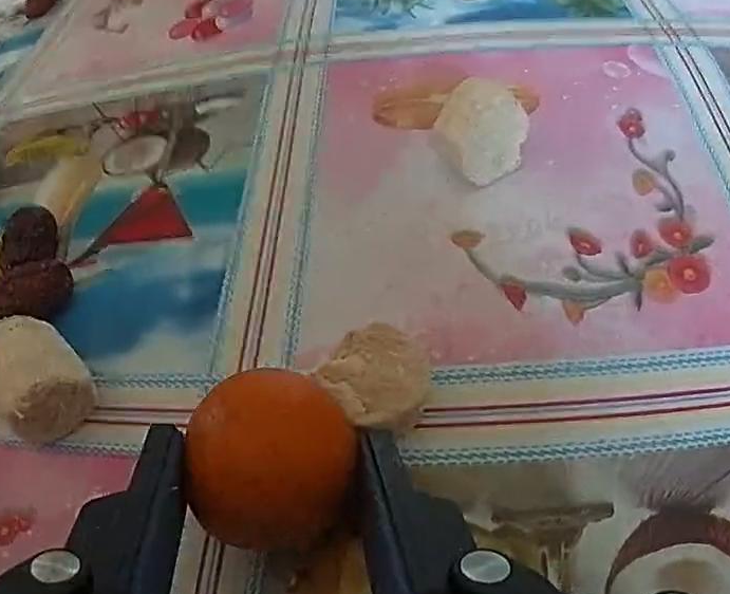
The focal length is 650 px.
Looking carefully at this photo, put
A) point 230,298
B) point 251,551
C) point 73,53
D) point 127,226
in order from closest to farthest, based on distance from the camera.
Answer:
point 251,551
point 230,298
point 127,226
point 73,53

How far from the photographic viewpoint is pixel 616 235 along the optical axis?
16.2cm

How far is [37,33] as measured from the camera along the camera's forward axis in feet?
0.992

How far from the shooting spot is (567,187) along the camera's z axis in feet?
0.571

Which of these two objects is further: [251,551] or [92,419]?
[92,419]

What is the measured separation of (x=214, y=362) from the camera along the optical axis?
155 millimetres

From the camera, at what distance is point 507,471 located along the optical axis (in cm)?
12.9

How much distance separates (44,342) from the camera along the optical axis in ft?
0.457

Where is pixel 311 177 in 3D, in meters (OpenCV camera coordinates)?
(-0.016, -0.035, 0.191)

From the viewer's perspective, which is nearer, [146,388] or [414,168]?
[146,388]

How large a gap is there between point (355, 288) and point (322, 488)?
0.065 meters

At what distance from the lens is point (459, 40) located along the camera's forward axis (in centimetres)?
22.5

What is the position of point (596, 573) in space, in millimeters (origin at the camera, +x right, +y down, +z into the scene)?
(46, 53, 113)

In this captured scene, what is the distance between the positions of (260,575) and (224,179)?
0.122m

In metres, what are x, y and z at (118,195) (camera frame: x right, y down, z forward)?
(-0.080, -0.033, 0.200)

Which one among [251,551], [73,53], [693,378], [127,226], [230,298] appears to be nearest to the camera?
[251,551]

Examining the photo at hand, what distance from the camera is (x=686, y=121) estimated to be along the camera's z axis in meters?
0.184

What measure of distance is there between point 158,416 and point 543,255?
0.336 feet

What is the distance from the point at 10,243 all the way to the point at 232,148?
0.255 ft

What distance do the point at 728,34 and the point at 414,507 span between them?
0.729ft

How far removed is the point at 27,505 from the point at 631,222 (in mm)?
168

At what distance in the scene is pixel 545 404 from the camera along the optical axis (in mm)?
136

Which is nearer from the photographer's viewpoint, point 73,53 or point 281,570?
point 281,570
